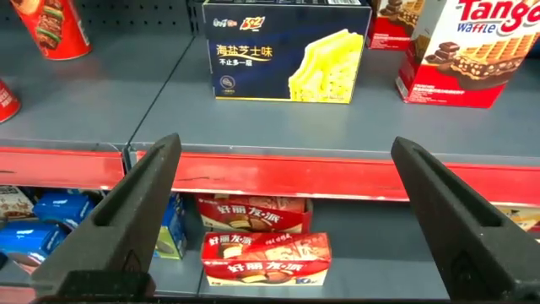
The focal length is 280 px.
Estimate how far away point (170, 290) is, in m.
0.582
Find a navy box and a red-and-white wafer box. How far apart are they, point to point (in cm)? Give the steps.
Navy box: at (287, 51), depth ≈ 29.6 cm
Red-and-white wafer box: at (472, 51), depth ≈ 28.4 cm
Difference across the image ≈ 19.3 cm
Depth difference = 29.6 - 28.4 = 1.2 cm
Straight-line distance = √(difference across the image² + depth difference²) = √(19.3² + 1.2²) = 19.3 cm
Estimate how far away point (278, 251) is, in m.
0.527
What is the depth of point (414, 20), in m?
0.442
